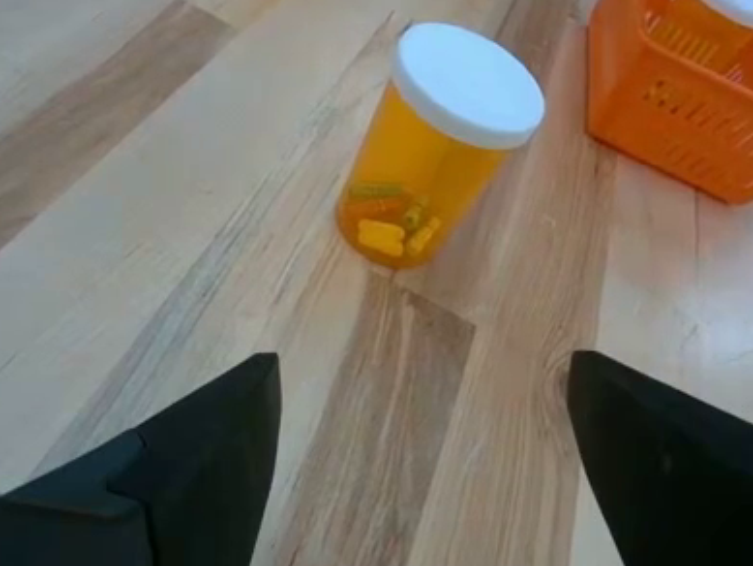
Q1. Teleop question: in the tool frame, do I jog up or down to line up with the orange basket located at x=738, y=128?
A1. The gripper should go up.

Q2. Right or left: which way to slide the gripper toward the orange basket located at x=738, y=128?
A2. Right, no doubt.

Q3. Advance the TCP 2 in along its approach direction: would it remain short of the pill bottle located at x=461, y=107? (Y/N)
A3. Y

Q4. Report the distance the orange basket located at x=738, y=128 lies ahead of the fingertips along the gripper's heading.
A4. About 0.19 m along the axis.

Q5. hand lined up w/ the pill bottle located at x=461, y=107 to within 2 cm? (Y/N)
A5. N

